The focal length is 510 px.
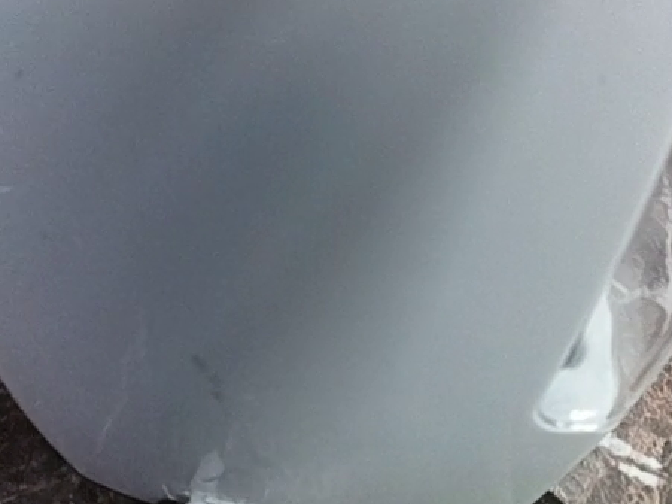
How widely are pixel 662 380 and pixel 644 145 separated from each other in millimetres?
133

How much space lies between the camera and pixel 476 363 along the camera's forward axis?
0.057m

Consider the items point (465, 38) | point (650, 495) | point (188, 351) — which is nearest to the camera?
point (465, 38)

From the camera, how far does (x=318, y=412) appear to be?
6.5 cm

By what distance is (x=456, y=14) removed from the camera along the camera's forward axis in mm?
36

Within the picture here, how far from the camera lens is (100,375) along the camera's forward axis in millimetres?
66

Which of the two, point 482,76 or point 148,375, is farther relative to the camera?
point 148,375

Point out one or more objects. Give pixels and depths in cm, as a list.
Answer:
- metronome [330, 193]: 4.6 cm

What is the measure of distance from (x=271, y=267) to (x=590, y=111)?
1.33 inches

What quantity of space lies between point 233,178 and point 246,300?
0.015 metres

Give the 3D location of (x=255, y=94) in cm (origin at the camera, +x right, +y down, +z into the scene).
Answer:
(-0.7, -1.3, 4.2)

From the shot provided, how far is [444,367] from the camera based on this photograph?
0.058 meters

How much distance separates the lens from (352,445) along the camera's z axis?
0.069m

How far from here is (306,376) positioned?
0.061 metres

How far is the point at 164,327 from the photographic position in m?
0.058

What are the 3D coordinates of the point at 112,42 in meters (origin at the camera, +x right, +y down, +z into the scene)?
(-0.020, -0.018, 0.039)

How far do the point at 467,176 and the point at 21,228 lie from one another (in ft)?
0.160

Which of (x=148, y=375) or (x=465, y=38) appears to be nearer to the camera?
(x=465, y=38)
